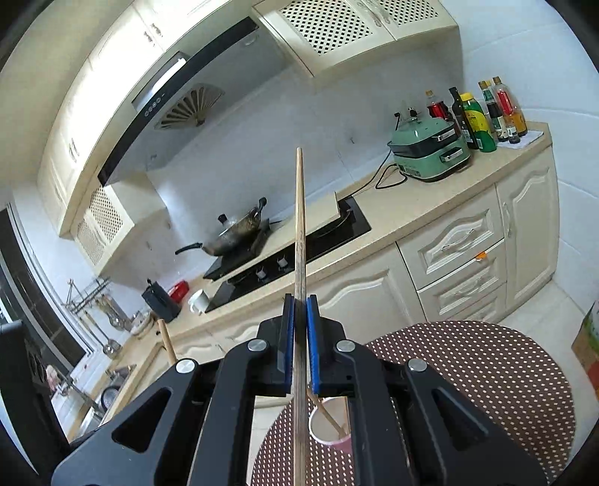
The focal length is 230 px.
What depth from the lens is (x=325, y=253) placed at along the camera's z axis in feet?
2.420

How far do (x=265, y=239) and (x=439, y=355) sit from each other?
81.3 cm

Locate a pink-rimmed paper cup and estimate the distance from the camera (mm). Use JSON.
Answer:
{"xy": [330, 430], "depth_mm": 252}

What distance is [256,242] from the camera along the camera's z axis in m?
0.901

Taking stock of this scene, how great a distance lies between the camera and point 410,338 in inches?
15.43

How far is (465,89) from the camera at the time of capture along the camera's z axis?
2.436 ft

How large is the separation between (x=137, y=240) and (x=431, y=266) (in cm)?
176.8

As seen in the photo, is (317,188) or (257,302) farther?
(317,188)

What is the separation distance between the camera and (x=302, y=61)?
63.5 centimetres

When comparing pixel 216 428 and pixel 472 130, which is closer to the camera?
pixel 216 428

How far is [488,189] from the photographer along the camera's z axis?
521mm

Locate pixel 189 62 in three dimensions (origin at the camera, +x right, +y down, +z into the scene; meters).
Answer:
(-0.350, -0.580, 0.500)

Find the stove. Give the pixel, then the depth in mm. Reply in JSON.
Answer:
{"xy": [320, 242], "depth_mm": 832}

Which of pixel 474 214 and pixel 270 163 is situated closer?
pixel 474 214

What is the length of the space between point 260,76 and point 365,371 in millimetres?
1177

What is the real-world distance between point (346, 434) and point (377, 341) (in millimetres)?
229

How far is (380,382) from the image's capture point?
59mm

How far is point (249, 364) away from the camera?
0.225 ft

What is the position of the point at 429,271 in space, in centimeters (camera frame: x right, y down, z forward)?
(42.5, 9.0, 66.1)
